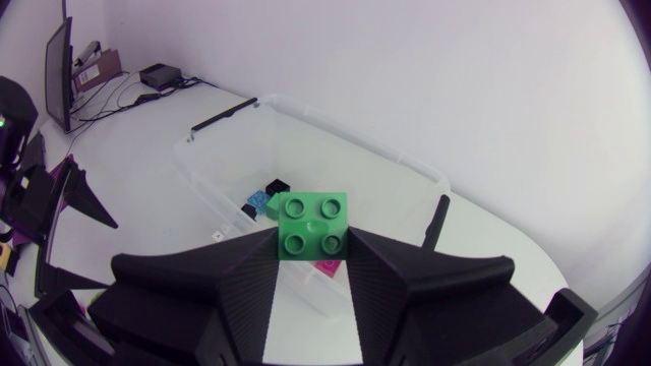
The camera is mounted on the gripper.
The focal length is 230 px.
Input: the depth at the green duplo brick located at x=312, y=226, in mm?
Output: Its depth is about 100 mm.
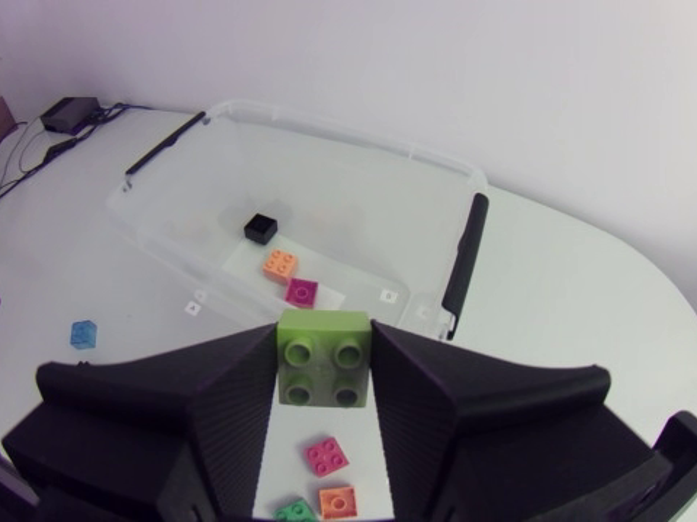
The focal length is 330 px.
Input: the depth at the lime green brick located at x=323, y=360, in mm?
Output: Its depth is about 100 mm.
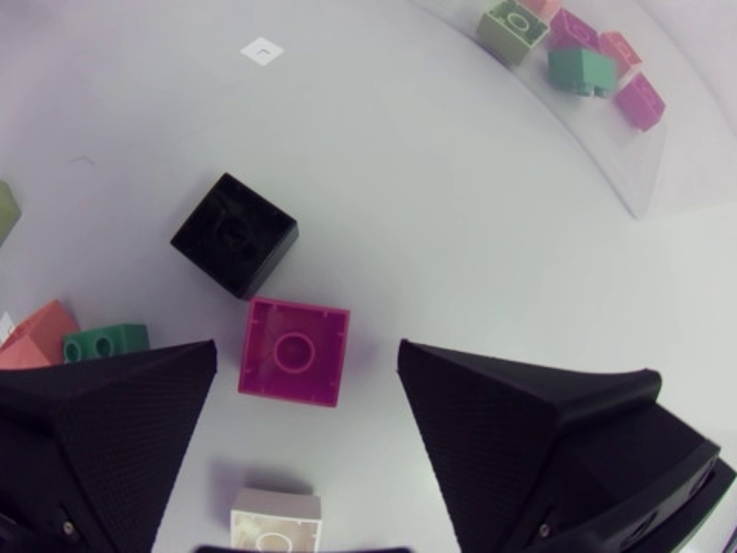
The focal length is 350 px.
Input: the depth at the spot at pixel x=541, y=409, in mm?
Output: Its depth is about 51 mm.
